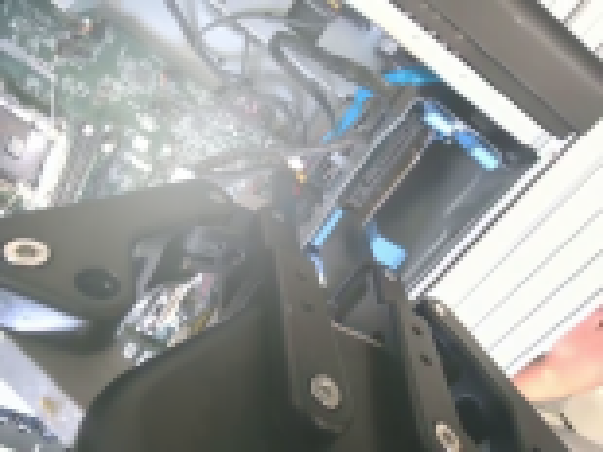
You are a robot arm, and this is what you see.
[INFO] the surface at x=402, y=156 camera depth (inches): 8.1
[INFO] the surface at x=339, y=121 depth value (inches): 10.1
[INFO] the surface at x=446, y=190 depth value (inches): 10.1
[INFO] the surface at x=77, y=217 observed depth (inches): 3.1
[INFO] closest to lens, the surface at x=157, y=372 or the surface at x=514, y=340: surface at x=157, y=372
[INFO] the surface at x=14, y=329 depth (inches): 2.5
